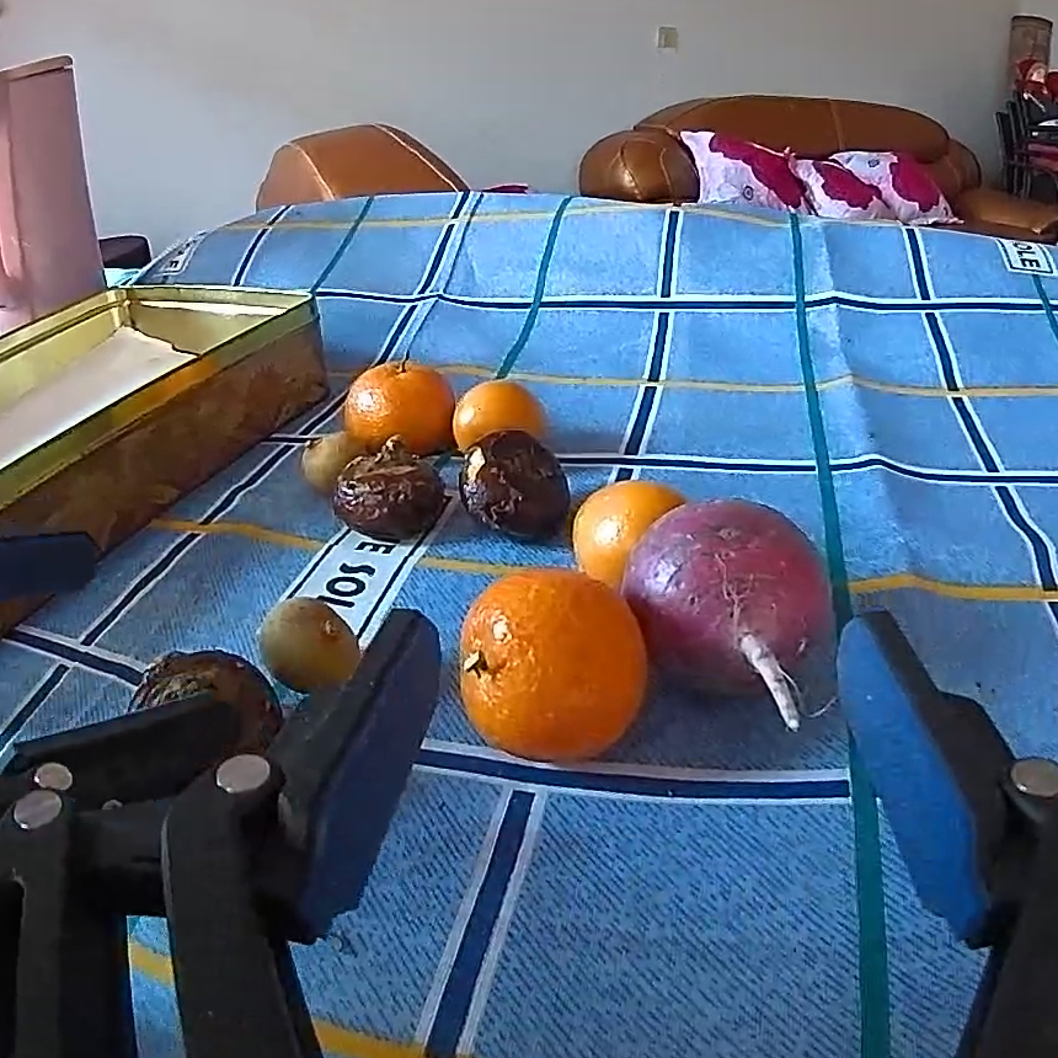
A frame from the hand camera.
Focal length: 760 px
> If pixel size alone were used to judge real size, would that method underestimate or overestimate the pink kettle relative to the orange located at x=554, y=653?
Underestimate.
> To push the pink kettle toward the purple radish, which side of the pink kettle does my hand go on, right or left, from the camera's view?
Left.
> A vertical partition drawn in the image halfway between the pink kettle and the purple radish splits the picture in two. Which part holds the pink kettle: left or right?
Left.
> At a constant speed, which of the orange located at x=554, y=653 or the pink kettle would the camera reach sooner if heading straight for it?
The orange.
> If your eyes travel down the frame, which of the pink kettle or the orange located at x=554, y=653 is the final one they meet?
The orange.
